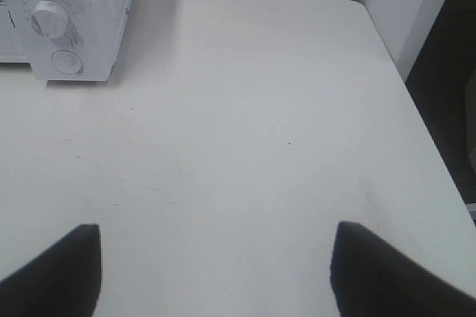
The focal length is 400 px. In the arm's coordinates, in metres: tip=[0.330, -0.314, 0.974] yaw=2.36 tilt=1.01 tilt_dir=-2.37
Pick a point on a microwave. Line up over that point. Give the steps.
Microwave: at (56, 20)
Where the gripper would land: below the picture
Gap right in the picture ≈ -0.163 m
Gap up in the picture ≈ 0.326 m
Picture right, in the arm's axes = (cos(yaw), sin(yaw)) = (cos(2.36), sin(2.36)) = (-0.710, 0.704)
Picture up, in the arm's axes = (-sin(yaw), cos(yaw)) = (-0.704, -0.710)
Move = gap right × picture right + gap up × picture up = -0.163 × (-0.710, 0.704) + 0.326 × (-0.704, -0.710) = (-0.114, -0.346) m
New position = tip + move = (0.330, -0.314) + (-0.114, -0.346) = (0.216, -0.660) m
Distance to move = √((-0.114)² + (-0.346)²) = 0.364 m
Already lined up (within 0.02 m)? 0.364 ≥ 0.02, so no
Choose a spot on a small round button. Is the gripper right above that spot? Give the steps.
Small round button: at (67, 61)
Where the gripper would land: below the picture
Gap right in the picture ≈ -0.171 m
Gap up in the picture ≈ 0.337 m
Picture right, in the arm's axes = (cos(yaw), sin(yaw)) = (cos(2.36), sin(2.36)) = (-0.710, 0.704)
Picture up, in the arm's axes = (-sin(yaw), cos(yaw)) = (-0.704, -0.710)
Move = gap right × picture right + gap up × picture up = -0.171 × (-0.710, 0.704) + 0.337 × (-0.704, -0.710) = (-0.116, -0.360) m
New position = tip + move = (0.330, -0.314) + (-0.116, -0.360) = (0.214, -0.674) m
Distance to move = √((-0.116)² + (-0.360)²) = 0.378 m
Lined up (within 0.02 m)? 0.378 ≥ 0.02, so no
